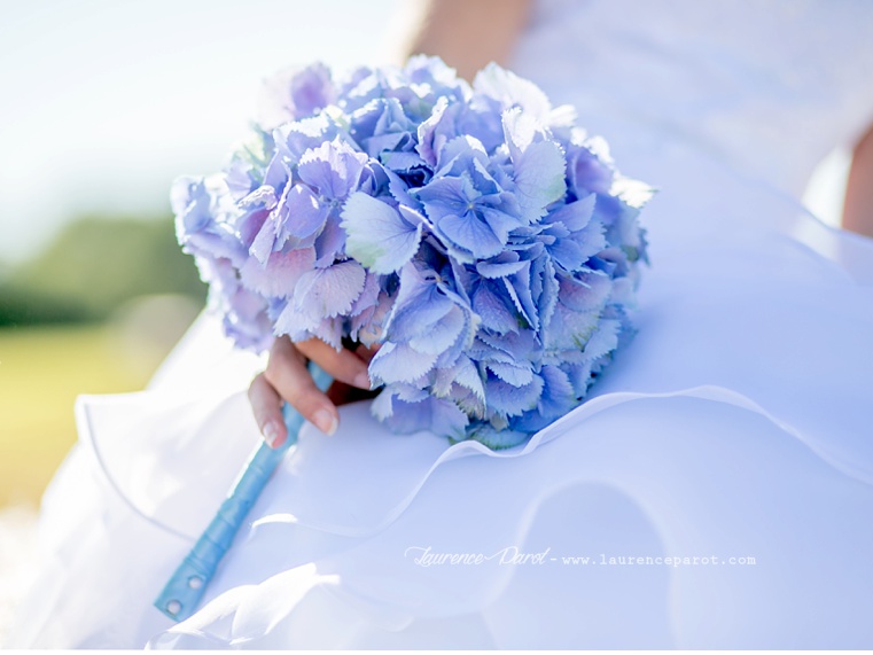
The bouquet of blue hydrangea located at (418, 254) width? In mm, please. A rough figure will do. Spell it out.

one hundred eighty-eight millimetres

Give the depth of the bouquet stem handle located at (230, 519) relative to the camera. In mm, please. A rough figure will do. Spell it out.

five hundred seventy-one millimetres

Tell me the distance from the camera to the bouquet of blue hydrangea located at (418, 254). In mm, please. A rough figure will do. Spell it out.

five hundred six millimetres

